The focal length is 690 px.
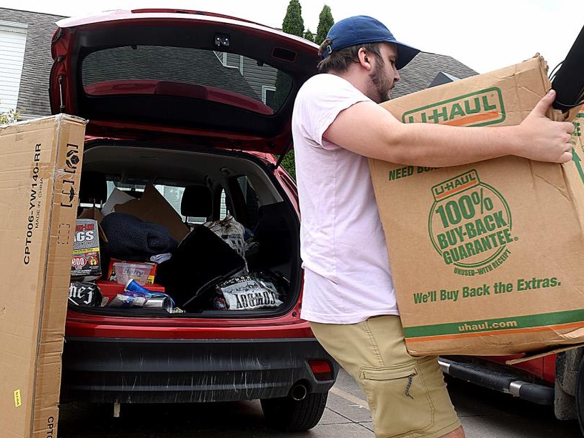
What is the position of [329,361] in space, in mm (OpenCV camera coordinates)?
(182, 701, 3397)

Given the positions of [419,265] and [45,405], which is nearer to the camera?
[419,265]

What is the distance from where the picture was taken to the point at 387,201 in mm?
1931

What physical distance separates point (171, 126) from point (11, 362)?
1.74 m

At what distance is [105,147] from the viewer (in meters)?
3.86

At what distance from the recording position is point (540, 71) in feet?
5.56

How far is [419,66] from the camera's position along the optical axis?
2198cm

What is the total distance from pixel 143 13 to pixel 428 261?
193 cm

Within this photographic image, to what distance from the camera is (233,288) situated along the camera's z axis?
12.2ft

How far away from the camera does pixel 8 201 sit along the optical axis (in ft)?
9.47

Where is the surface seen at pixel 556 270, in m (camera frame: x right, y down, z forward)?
(0.64, 0.12, 1.67)

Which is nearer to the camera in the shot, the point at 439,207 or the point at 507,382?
the point at 439,207

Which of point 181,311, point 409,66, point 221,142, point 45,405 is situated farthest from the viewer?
point 409,66

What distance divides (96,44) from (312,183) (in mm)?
1751

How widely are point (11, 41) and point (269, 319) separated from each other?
1738cm

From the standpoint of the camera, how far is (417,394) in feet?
6.22

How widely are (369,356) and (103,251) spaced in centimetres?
246

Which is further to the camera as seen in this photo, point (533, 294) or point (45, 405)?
point (45, 405)

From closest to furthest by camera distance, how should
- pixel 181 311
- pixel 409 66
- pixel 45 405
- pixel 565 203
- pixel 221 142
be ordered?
1. pixel 565 203
2. pixel 45 405
3. pixel 181 311
4. pixel 221 142
5. pixel 409 66

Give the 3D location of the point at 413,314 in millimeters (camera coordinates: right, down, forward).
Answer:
(331, 262, 1886)

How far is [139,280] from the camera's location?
151 inches

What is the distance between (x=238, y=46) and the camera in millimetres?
3384

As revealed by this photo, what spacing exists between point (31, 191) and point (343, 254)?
143cm
